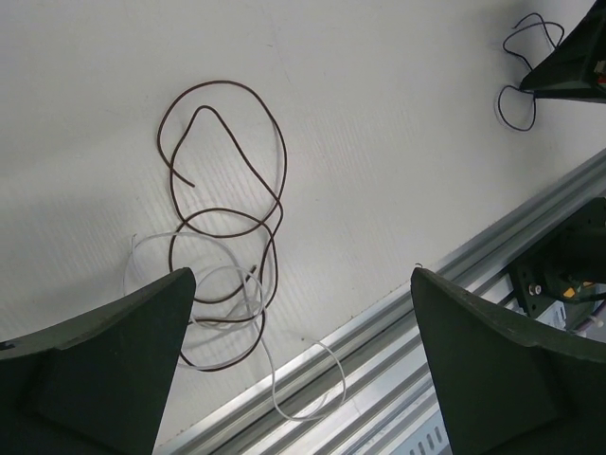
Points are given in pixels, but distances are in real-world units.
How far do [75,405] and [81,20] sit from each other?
24.3cm

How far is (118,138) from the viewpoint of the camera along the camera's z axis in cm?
23.7

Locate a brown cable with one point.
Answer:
(243, 157)

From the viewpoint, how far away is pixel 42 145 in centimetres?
22.1

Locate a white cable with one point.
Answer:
[240, 273]

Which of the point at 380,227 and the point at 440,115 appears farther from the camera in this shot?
the point at 440,115

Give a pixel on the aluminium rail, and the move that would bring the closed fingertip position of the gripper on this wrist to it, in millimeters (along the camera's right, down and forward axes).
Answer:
(397, 331), offset (98, 70, 188)

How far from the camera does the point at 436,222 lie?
1.152ft

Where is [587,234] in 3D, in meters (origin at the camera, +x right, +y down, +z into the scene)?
(0.346, -0.003, 0.418)

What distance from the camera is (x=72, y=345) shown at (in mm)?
75

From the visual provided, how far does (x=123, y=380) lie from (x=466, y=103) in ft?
1.27

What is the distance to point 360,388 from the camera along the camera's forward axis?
31.9 centimetres

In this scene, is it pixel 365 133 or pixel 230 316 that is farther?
pixel 365 133

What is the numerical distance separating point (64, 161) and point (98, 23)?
90 millimetres

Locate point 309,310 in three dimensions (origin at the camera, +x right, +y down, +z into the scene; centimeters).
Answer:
(1.3, 5.9, 29.5)

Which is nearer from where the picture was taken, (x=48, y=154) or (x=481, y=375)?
(x=481, y=375)

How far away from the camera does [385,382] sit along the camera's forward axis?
33.0cm

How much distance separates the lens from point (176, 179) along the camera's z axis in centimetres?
25.1

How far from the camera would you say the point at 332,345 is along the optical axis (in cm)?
30.7

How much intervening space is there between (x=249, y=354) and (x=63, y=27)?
24.4cm
